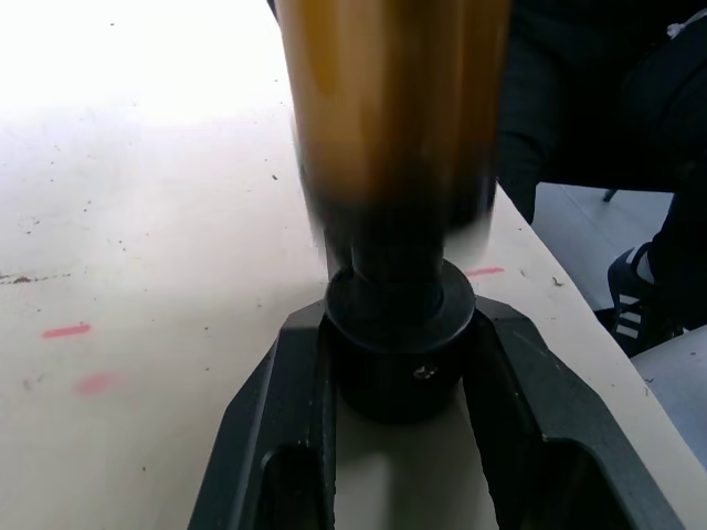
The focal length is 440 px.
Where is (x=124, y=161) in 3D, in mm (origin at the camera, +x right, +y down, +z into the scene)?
(-93, -41, 174)

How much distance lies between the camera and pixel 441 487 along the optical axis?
0.282 ft

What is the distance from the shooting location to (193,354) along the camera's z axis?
0.353 feet

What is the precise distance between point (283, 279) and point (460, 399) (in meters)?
0.059

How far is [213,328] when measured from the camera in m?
0.113

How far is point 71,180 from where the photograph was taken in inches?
6.49

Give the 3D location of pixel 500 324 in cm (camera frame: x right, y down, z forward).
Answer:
(2.6, 1.1, 7.7)

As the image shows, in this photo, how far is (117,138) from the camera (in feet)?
0.616

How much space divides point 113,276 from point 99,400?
42 mm

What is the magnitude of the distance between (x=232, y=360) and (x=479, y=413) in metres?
0.060

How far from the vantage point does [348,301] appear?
8.2cm

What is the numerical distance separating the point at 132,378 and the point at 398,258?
7.5 centimetres

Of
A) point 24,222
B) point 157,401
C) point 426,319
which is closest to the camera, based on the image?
point 426,319

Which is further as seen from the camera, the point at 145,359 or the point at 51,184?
the point at 51,184

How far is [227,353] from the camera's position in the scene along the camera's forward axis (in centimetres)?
10.7

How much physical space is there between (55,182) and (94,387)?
3.99 inches

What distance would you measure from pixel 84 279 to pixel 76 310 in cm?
1.2

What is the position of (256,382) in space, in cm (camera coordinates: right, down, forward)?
(-1.6, 1.9, 7.0)

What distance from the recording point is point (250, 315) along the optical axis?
0.116m

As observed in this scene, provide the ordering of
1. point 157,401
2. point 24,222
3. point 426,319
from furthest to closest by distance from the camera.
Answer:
point 24,222
point 157,401
point 426,319

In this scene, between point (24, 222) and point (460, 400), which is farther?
point (24, 222)

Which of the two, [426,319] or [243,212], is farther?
[243,212]

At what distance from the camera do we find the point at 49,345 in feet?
0.366
